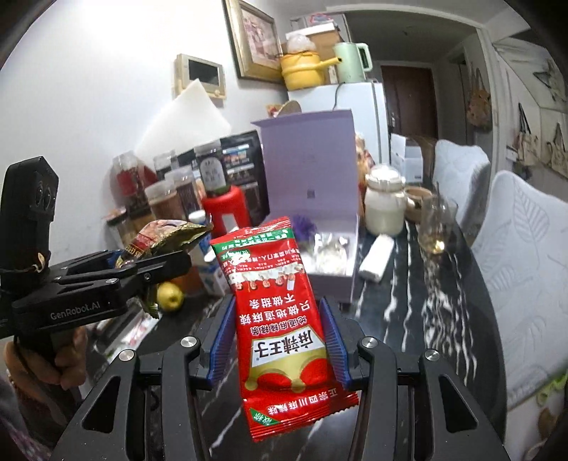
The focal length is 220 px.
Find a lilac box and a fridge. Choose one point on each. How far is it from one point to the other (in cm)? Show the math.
Lilac box: pixel (308, 151), depth ~ 46.1 cm
Fridge: pixel (365, 100), depth ~ 85.2 cm
Gap in the image plane ~ 61.2 cm
Depth gap = 85.2 - 46.1 = 39.1 cm
Distance = sqrt(gap in the image plane**2 + depth gap**2) = sqrt(61.2**2 + 39.1**2) = 72.6 cm
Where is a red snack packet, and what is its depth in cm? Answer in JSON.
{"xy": [290, 388], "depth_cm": 9.0}
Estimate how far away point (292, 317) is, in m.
0.109
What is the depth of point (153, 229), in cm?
15.5
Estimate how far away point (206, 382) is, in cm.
6.3
